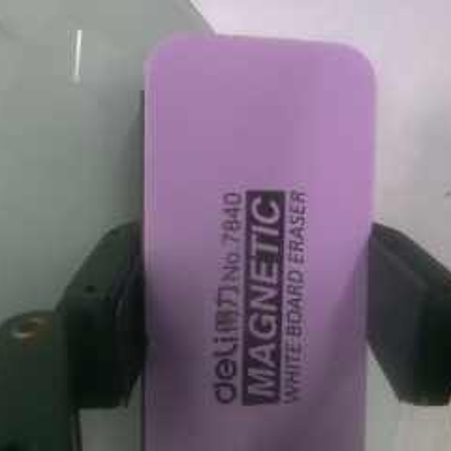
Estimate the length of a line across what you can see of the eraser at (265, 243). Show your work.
True size ~ 4.8 cm
Edges: (141, 241), (367, 245)
Size in pixels = sqrt((367 - 141)**2 + (245 - 241)**2) = 226 px
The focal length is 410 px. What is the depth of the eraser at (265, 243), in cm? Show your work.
Depth = focal length * true size / size in pixels = 410 * 4.8 / 226 = 8.7 cm
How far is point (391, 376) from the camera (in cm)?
8.0
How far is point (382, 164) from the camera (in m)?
0.301
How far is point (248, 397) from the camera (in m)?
0.086
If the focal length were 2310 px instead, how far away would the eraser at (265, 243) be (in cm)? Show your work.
Depth = focal length * true size / size in pixels = 2310 * 4.8 / 226 = 49.1 cm
